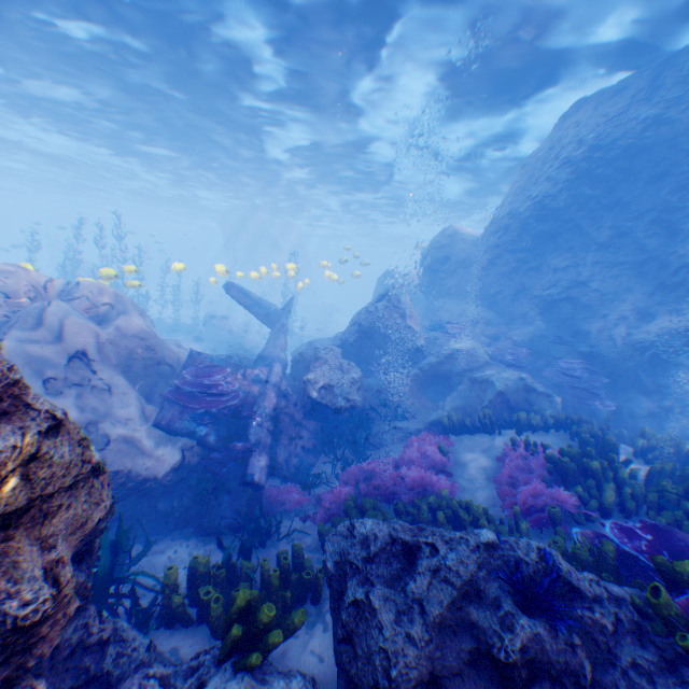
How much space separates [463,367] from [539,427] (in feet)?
12.3

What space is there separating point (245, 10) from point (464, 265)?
40.4 feet

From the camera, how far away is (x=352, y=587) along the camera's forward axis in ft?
10.6

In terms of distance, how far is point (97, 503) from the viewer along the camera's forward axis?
282cm

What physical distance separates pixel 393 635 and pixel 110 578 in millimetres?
3510

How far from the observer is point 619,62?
35.8 ft

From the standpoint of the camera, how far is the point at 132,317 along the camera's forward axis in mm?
9430

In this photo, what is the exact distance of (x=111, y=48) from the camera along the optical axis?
13.2 m

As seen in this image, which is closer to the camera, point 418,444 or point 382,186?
point 418,444

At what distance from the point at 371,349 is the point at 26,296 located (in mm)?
10691

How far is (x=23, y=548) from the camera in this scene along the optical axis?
6.81 ft

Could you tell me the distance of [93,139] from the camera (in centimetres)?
2316

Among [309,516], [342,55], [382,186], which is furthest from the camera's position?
[382,186]

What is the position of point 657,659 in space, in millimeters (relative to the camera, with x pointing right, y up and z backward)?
(2566, -2583, -2826)

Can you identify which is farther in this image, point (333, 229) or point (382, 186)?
point (333, 229)

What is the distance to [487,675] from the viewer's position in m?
2.78

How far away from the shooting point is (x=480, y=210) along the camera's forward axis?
29.7m

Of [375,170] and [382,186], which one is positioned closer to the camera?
[375,170]

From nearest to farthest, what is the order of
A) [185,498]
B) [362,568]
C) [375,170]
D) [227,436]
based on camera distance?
[362,568]
[185,498]
[227,436]
[375,170]

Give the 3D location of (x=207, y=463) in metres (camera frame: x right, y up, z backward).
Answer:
(-3.30, -2.86, -8.27)

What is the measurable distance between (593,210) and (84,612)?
1652cm

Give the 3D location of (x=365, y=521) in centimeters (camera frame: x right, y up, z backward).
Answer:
(24, -198, -386)

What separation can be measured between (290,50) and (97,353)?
11947mm
